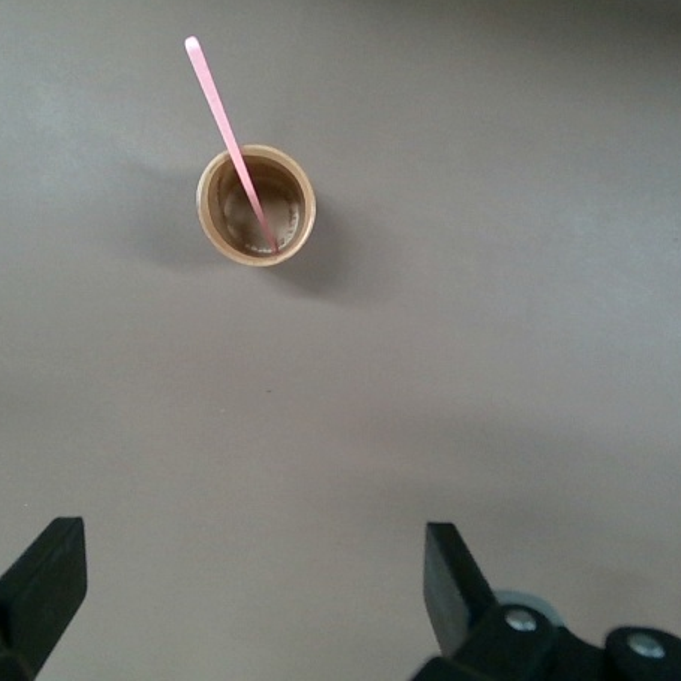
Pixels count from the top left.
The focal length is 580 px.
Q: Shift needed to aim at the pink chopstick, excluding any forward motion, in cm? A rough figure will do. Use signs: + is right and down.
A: (-4, -19)
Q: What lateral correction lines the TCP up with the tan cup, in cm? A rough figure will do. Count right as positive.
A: -4
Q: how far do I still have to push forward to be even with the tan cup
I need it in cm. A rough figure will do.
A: 36
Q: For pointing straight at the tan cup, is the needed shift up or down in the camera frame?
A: up
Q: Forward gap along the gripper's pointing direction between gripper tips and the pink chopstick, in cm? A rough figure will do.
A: 17
